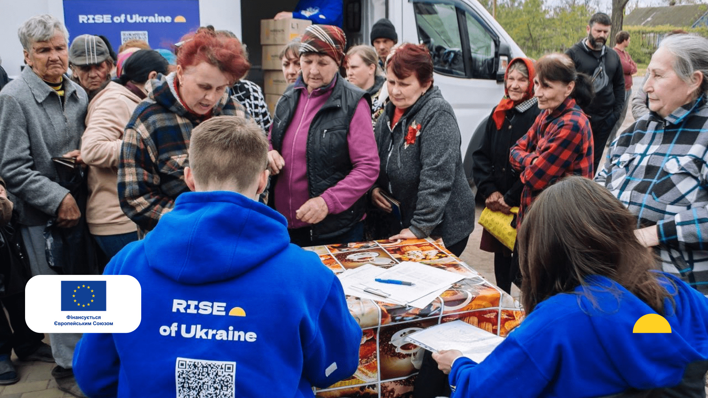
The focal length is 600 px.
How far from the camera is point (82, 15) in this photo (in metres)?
4.77

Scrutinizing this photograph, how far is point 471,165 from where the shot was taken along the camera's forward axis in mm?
6199

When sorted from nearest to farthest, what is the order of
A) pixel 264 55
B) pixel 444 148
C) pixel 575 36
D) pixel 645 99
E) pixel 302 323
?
pixel 302 323 < pixel 444 148 < pixel 645 99 < pixel 264 55 < pixel 575 36

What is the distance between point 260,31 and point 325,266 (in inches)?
225

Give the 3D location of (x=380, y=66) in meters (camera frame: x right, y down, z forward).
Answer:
(0.23, -1.14, 5.11)

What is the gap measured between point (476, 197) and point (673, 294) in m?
5.34

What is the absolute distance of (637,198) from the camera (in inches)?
92.5

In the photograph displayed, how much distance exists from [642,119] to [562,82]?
698mm

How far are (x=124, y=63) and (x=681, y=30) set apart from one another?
165 inches

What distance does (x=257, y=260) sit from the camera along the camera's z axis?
4.36 ft

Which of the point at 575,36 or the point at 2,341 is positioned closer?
the point at 2,341

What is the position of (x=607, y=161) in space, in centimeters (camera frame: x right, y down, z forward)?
(117, -17, 274)

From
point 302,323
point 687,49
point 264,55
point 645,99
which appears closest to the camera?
point 302,323

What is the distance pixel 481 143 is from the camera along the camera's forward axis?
3795 mm

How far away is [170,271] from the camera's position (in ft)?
4.30

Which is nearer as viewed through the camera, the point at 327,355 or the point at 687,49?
the point at 327,355

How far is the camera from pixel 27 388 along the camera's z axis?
315cm

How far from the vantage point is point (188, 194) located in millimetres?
1414

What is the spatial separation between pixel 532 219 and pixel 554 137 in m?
1.75

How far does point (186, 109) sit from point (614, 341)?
1865mm

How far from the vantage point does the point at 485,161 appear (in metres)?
3.75

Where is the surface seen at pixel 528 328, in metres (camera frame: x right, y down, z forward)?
(0.41, 0.30, 1.40)

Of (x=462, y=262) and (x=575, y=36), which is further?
(x=575, y=36)
